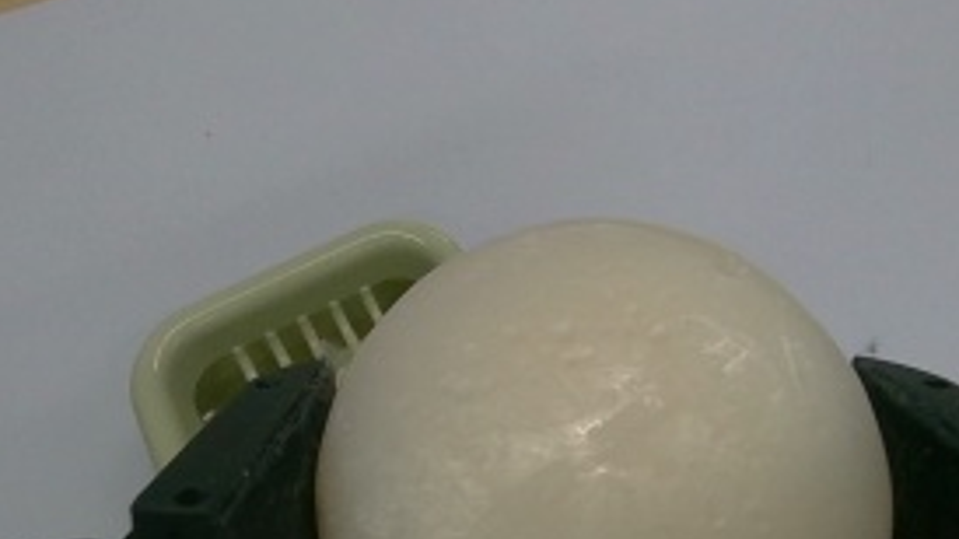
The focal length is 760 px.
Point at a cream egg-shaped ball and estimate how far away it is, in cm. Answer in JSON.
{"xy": [607, 498], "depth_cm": 7.2}
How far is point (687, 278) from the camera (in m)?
0.08
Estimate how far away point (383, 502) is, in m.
0.08
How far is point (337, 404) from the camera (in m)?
0.09
